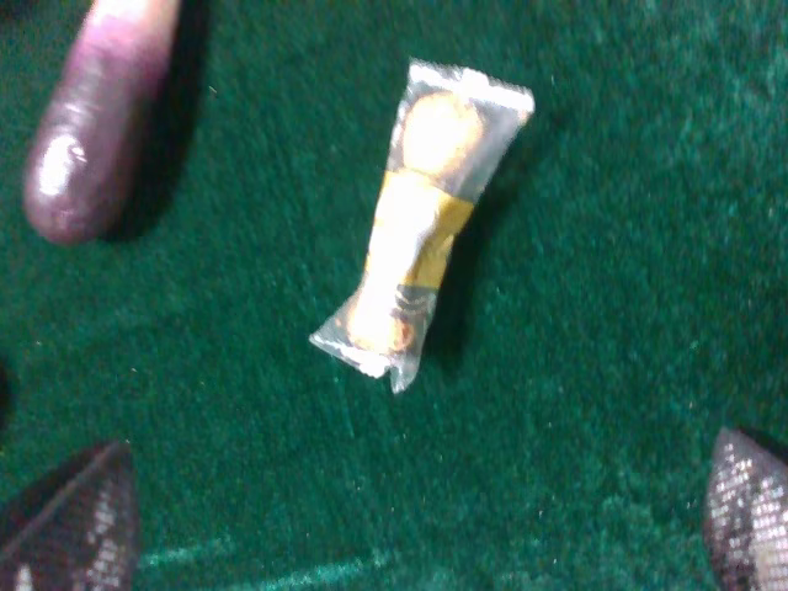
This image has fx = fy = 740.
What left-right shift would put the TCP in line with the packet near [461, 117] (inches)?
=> 1.0 inches to the right to line up with the packet near [461, 117].
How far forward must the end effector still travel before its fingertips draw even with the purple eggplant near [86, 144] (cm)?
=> 24.3 centimeters in the pointing direction.
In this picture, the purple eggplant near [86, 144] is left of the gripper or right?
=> Pretty sure it's left.
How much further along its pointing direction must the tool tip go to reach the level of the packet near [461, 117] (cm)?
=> About 21.8 centimeters.
